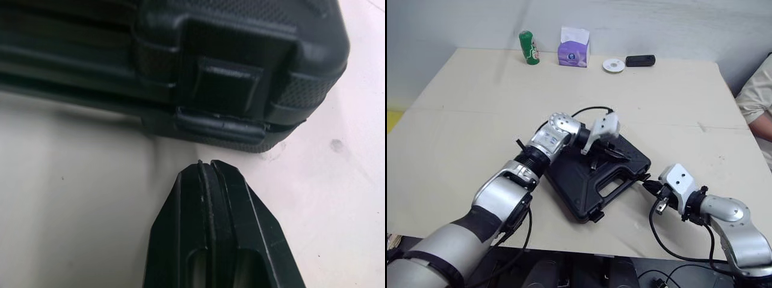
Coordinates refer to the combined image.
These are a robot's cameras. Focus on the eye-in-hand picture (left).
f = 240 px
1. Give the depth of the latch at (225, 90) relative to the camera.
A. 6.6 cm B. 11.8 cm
A.
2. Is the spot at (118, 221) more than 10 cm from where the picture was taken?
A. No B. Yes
A.
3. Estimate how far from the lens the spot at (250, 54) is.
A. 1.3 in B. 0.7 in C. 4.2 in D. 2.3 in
D.
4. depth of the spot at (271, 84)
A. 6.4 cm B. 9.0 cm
A.
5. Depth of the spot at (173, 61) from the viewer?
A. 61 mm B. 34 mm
A.
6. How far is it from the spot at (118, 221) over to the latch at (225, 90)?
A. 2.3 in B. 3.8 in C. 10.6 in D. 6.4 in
A.
